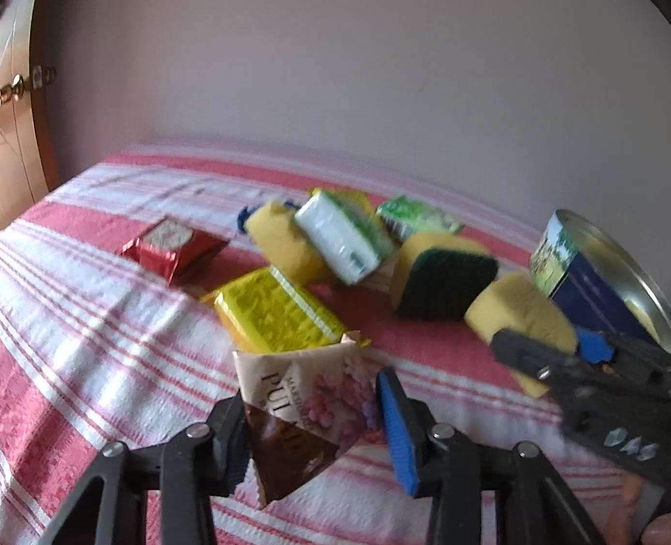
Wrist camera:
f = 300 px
[request] Need depth of the surface at (432,240) from the camera.
[A] 18 cm
[B] 26 cm
[reply] A
[request] The surface at (89,244) or the surface at (267,519), which one's closer?
[A] the surface at (267,519)
[B] the surface at (89,244)
[reply] A
[request] Is the surface at (158,79) farther from the camera than the surface at (215,425)?
[A] No
[B] Yes
[reply] B
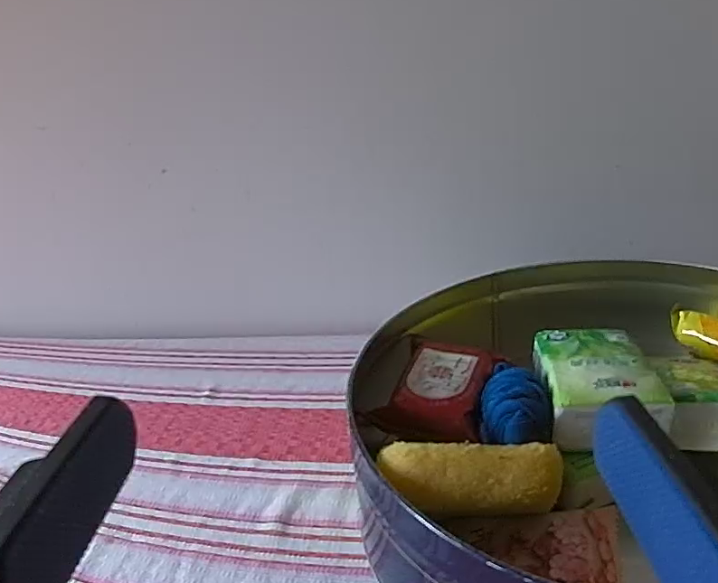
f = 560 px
[request] Need depth of the surface at (424,55) from the camera.
[A] 34 cm
[B] 18 cm
[reply] A
[request] The surface at (222,67) or the surface at (350,517), which one's closer?
[A] the surface at (222,67)
[B] the surface at (350,517)
[reply] B
[request] Is the surface at (297,239) farther from the camera than the surface at (260,16)?
[A] No
[B] Yes
[reply] B
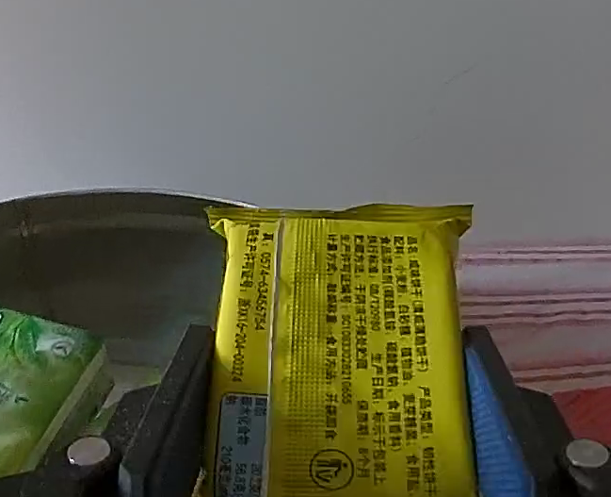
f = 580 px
[request] Need depth of the surface at (382,225) from the camera.
[A] 2 cm
[B] 7 cm
[C] 4 cm
[D] 12 cm
[reply] D
[request] Is the surface at (83,82) farther from the camera than the surface at (310,417)?
[A] No
[B] Yes
[reply] B
